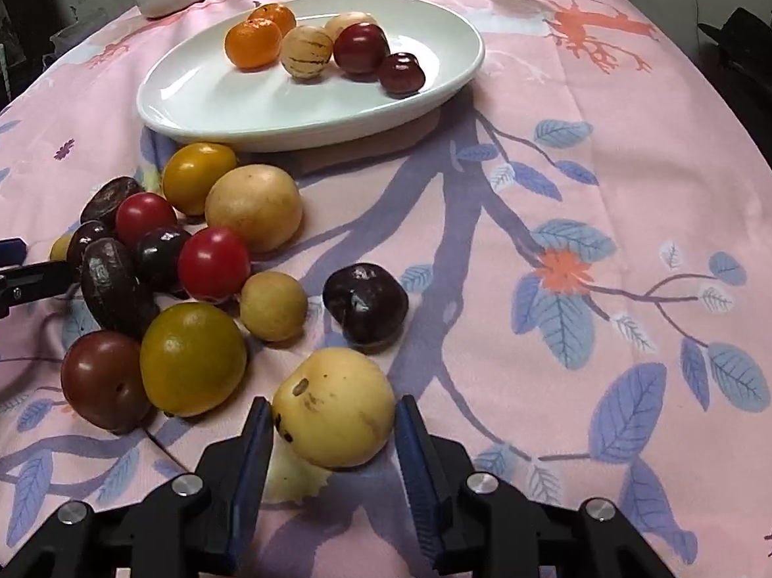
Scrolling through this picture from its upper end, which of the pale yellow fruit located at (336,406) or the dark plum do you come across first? the dark plum
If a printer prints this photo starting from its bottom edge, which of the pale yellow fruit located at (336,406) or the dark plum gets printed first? the pale yellow fruit
